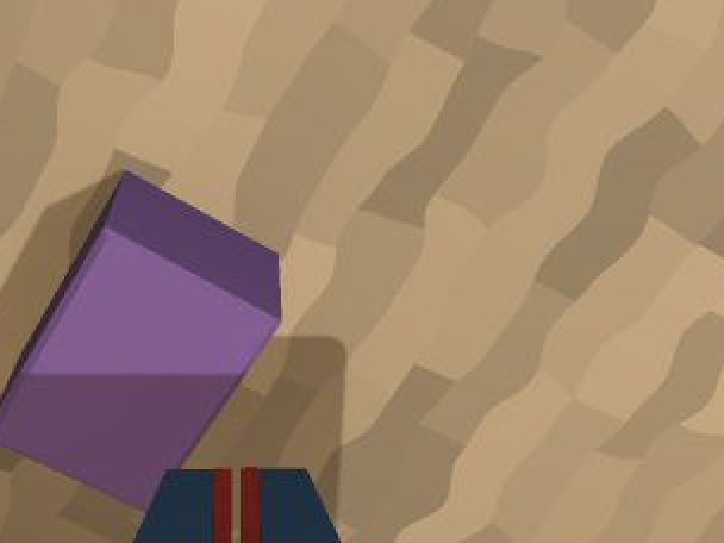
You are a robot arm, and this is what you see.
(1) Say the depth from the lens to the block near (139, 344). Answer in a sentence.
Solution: The block near (139, 344) has a depth from the camera of 141 millimetres.
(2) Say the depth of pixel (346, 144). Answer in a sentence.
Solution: Pixel (346, 144) has a depth from the camera of 161 millimetres.
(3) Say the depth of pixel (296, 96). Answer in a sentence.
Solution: Pixel (296, 96) has a depth from the camera of 156 millimetres.
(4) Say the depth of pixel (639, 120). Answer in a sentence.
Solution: Pixel (639, 120) has a depth from the camera of 165 millimetres.
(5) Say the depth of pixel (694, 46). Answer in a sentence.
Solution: Pixel (694, 46) has a depth from the camera of 160 millimetres.
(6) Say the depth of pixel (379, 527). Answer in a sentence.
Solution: Pixel (379, 527) has a depth from the camera of 196 millimetres.
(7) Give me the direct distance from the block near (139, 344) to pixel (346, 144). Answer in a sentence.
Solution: The straight-line distance between the block near (139, 344) and pixel (346, 144) is 49 millimetres.
